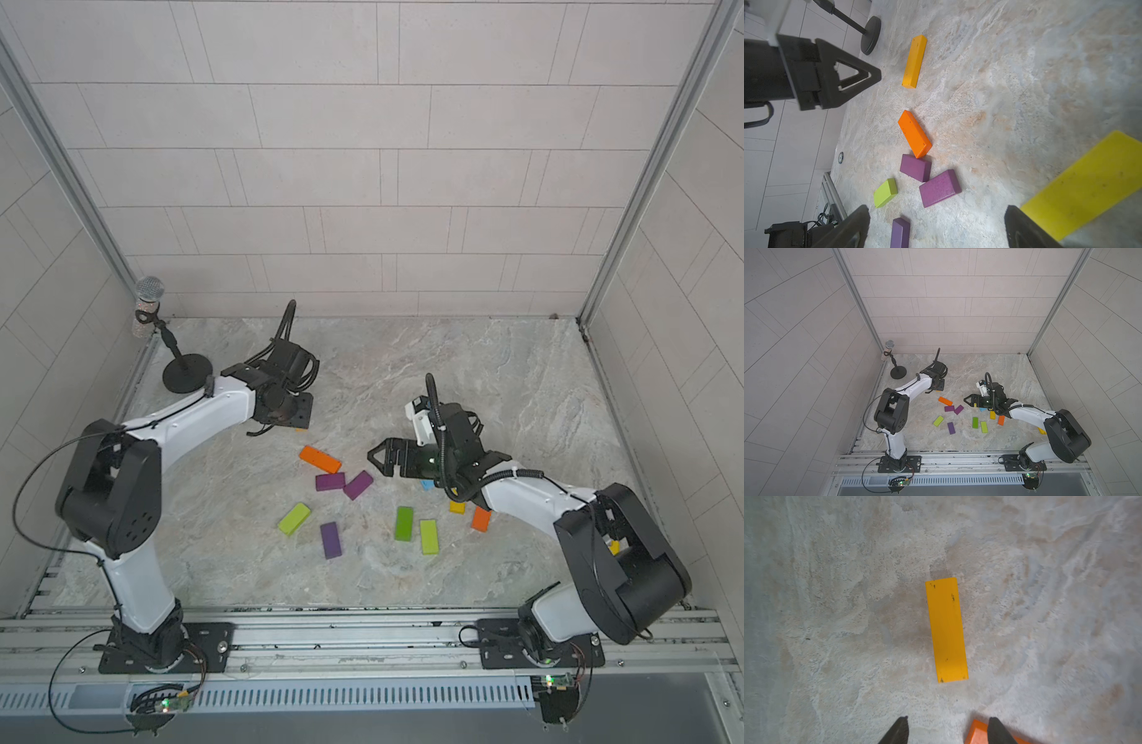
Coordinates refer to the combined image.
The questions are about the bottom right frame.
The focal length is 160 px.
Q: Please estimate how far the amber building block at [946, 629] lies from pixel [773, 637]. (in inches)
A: The distance is about 7.2 in.
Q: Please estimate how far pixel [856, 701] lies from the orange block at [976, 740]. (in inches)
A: The distance is about 4.9 in.
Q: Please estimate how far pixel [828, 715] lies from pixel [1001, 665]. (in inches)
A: The distance is about 7.3 in.
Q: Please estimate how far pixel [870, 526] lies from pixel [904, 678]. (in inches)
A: The distance is about 5.8 in.
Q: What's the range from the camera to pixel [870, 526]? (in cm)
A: That's 17.0 cm.
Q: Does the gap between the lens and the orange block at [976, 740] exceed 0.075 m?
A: yes
